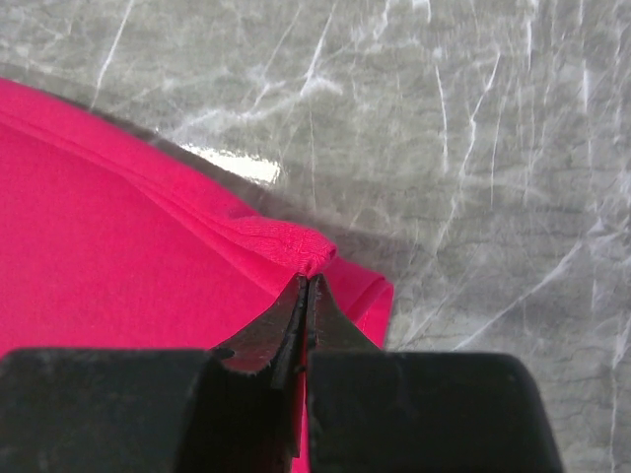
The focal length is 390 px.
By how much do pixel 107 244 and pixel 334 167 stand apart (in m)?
0.15

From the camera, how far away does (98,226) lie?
0.787 feet

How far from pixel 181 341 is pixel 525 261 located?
8.13 inches

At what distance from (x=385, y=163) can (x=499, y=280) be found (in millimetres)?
91

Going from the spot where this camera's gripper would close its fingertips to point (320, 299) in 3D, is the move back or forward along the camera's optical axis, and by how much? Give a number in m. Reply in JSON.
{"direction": "back", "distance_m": 0.035}

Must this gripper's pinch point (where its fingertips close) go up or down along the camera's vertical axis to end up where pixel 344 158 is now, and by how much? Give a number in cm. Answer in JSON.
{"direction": "up", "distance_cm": 6.2}

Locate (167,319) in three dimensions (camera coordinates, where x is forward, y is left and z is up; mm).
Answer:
(239, 96, -53)

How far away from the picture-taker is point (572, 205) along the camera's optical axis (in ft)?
0.67

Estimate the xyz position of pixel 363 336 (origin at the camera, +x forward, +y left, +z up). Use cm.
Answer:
(8.7, -0.9, -2.3)

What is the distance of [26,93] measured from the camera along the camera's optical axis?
223mm

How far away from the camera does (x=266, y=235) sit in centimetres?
16.2

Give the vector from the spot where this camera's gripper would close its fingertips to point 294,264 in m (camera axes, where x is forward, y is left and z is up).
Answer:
(0.002, 0.006, 0.007)

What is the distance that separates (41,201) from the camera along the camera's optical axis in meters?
0.24

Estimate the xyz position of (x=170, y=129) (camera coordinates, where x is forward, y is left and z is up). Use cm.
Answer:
(23.2, 9.2, 6.3)

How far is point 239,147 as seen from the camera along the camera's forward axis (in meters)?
0.23

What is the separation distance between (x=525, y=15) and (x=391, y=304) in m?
0.17

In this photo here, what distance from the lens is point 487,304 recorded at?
21.5cm

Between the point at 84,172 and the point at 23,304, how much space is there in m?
0.10

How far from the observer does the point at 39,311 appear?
25.1cm

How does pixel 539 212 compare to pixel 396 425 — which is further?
pixel 539 212

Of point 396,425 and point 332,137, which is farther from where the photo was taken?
point 332,137

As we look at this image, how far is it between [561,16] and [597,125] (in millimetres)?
60

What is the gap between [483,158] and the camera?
8.25 inches

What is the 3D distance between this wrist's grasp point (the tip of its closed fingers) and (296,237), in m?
0.02
